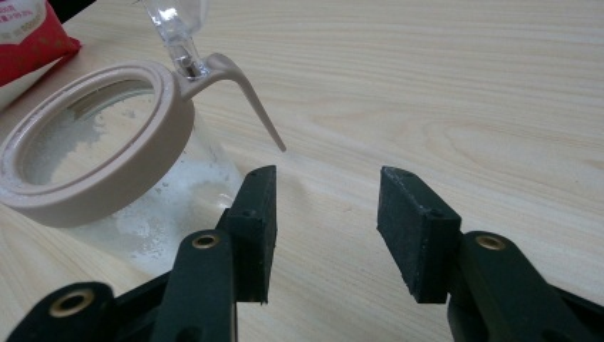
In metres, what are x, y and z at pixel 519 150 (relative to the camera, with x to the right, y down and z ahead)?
(0.122, -0.011, 0.172)

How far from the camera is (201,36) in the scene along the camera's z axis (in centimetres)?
34.3

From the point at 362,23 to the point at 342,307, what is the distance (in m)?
0.244

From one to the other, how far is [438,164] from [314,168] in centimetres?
7.4

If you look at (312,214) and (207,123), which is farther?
(207,123)

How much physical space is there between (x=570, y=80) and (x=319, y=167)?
16.5cm

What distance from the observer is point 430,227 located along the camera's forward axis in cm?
7.1

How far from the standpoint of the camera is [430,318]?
0.444 ft

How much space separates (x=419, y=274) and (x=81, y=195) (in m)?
0.106

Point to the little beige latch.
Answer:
[245,93]

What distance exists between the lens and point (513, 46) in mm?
220

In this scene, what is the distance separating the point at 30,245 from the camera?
0.719 ft

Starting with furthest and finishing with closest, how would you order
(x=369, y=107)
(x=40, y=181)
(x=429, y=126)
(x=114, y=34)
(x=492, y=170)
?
(x=114, y=34)
(x=369, y=107)
(x=429, y=126)
(x=492, y=170)
(x=40, y=181)

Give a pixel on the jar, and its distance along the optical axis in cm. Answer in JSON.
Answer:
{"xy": [107, 163], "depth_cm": 10.4}

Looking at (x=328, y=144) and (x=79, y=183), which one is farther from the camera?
(x=328, y=144)

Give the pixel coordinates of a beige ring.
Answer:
(91, 143)

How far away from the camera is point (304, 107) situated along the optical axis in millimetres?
235

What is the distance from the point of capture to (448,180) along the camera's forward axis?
0.564 ft

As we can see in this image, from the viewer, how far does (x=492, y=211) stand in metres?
0.156

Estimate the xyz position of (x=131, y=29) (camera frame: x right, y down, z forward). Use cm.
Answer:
(-22.3, -18.6, 40.4)
